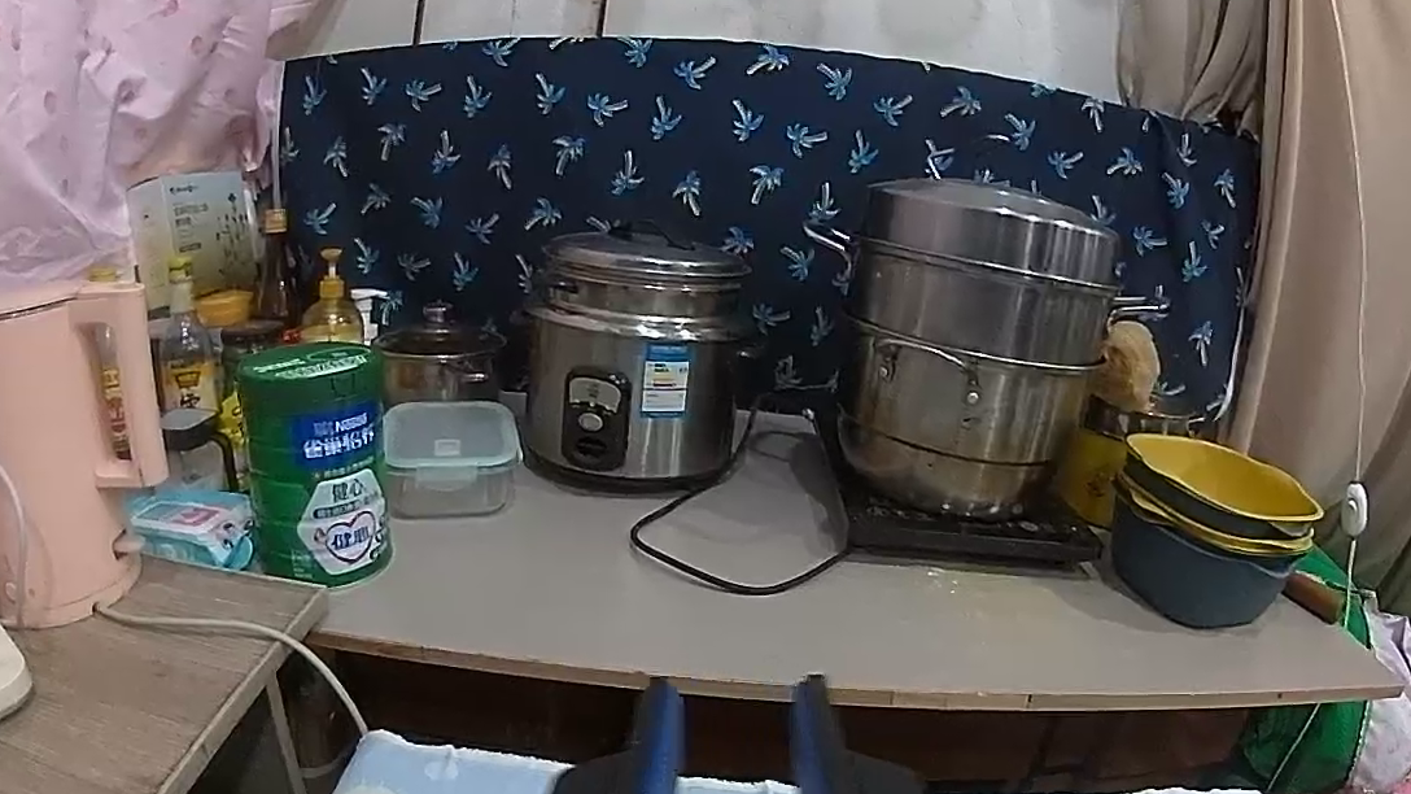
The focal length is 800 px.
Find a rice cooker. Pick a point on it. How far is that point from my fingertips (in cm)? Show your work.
Where the fingertips would meet: at (733, 698), depth ≈ 13.1 cm
Rice cooker: at (630, 363), depth ≈ 79.4 cm
Forward = object depth − fingertip depth = 79.4 − 13.1 = 66.3 cm
Right of the fingertips ≈ -10.5 cm
Down from the fingertips ≈ -16.2 cm
Distance = √(forward² + right² + down²) = √(66.3² + (-10.5)² + (-16.2)²) = 69.1 cm
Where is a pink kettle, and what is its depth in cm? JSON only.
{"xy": [53, 448], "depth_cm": 41.1}
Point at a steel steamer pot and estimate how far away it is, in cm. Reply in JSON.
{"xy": [974, 350], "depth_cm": 71.1}
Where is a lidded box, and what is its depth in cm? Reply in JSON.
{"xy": [451, 461], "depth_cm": 73.0}
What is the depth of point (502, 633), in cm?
59.1
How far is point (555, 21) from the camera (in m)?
1.001
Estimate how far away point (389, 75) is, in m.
0.931
